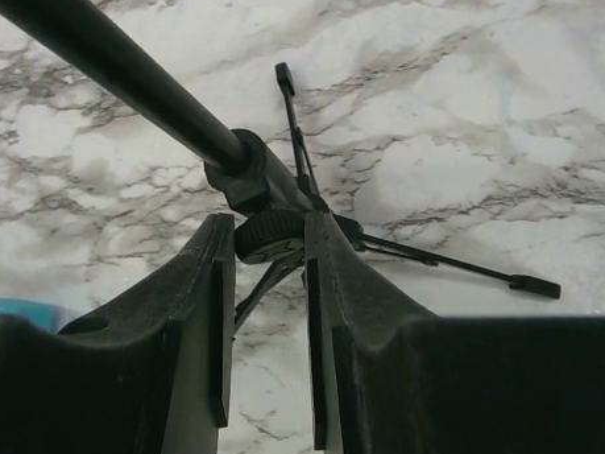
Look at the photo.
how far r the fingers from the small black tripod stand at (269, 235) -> 0.007 m away.
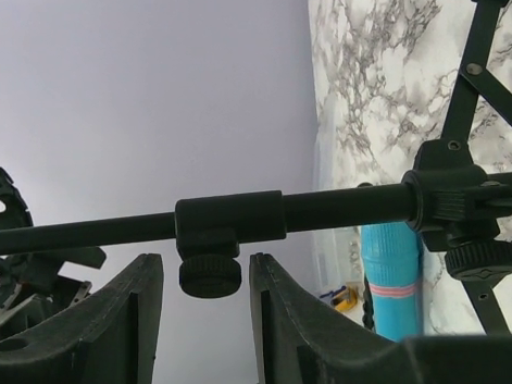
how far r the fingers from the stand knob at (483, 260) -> 0.092 m away.
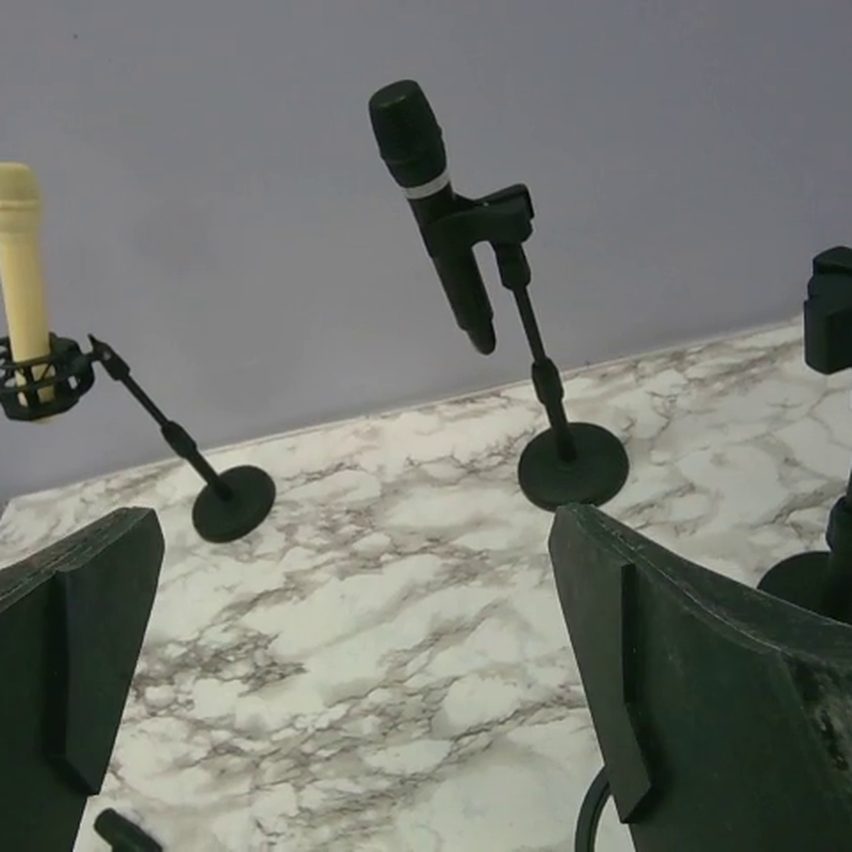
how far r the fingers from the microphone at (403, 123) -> 0.377 m away.
